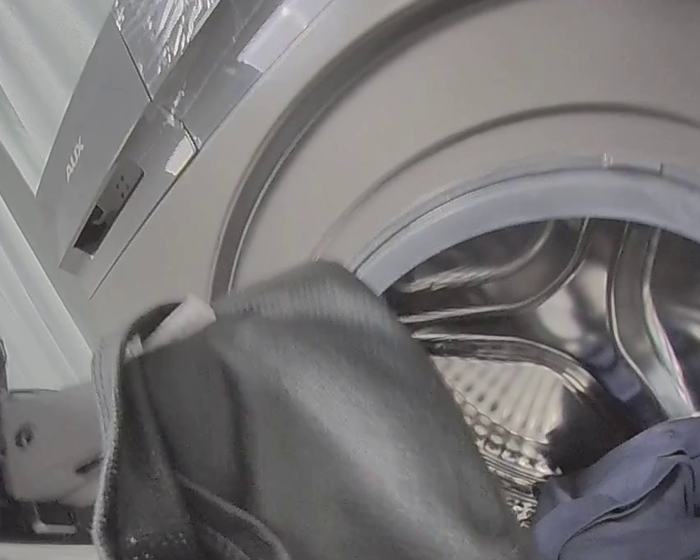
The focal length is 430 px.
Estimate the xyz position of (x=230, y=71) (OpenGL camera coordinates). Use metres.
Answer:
(-0.052, 0.105, -0.202)

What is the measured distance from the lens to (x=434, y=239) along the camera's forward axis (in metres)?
0.195

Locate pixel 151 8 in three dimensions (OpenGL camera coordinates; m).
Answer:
(-0.095, 0.158, -0.208)

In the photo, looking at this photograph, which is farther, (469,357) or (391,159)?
(469,357)

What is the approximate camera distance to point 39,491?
0.087m

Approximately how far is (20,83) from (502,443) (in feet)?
5.050

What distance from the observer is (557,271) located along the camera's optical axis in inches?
17.19

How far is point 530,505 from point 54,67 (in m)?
1.427

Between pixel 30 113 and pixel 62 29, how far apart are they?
1.051 ft

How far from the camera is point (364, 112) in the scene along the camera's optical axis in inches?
7.84

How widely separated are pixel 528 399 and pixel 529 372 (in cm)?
4.3

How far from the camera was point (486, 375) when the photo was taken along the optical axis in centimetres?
53.1

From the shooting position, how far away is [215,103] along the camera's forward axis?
0.212 metres

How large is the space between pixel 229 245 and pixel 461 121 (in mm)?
140

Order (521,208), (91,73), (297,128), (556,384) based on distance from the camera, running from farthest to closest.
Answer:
(556,384), (91,73), (297,128), (521,208)

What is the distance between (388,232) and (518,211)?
0.057 meters

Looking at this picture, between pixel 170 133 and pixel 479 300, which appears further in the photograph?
pixel 479 300

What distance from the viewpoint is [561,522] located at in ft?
1.142

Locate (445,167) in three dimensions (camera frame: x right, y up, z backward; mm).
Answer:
(42, 48, -192)

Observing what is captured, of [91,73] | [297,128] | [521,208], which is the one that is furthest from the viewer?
[91,73]

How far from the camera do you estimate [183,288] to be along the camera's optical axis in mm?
272

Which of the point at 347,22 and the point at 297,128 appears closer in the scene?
the point at 347,22

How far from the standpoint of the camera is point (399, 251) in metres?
0.204
